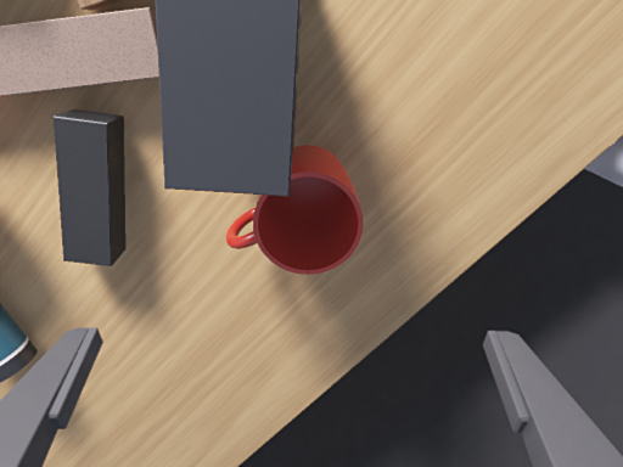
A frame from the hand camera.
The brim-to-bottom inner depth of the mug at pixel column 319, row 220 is 9.8 centimetres.
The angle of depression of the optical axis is 67°.
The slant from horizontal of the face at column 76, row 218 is 0°.
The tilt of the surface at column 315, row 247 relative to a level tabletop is 89°.
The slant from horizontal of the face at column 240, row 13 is 0°.
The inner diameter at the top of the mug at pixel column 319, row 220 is 7.3 centimetres.
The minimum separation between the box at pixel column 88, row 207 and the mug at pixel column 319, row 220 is 10.2 centimetres.
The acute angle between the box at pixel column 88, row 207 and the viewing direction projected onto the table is 10°.
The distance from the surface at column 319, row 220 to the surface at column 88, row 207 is 20.0 centimetres.
